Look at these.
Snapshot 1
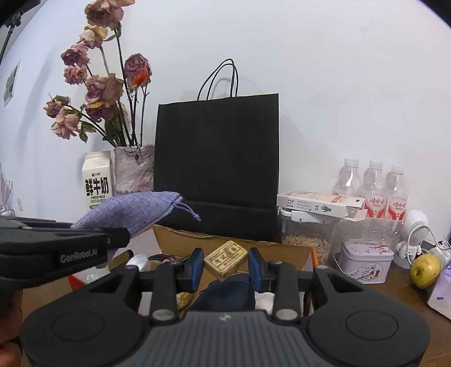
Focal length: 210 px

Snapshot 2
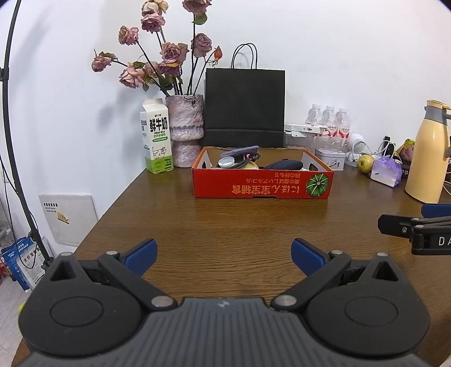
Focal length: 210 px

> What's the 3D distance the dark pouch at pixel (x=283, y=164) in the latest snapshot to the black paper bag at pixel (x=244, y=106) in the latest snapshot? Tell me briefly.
Estimated: 0.257 metres.
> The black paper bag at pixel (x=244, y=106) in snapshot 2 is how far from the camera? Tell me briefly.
Around 0.622 metres.
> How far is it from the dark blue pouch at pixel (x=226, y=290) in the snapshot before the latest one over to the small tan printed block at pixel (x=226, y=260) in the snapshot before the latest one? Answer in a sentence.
They're about 0.098 metres apart.
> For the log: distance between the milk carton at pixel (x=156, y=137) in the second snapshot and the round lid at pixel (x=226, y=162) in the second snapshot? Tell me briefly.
Around 0.241 metres, point to point.
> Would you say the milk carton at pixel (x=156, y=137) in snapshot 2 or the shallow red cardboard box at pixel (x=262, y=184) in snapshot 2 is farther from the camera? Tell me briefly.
Looks like the milk carton.
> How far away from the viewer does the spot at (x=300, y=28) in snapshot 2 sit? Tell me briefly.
About 0.594 metres.
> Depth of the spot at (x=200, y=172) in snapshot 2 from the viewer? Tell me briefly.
About 0.453 metres from the camera.
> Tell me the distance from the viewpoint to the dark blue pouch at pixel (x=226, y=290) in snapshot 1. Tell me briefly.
Estimated at 0.222 metres.
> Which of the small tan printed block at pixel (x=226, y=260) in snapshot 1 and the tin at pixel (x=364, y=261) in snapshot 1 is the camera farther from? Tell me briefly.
Farther: the tin
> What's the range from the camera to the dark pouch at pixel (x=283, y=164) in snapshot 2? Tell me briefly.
0.480 metres, roughly.
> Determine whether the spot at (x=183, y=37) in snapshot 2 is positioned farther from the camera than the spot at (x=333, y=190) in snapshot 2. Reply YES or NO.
YES
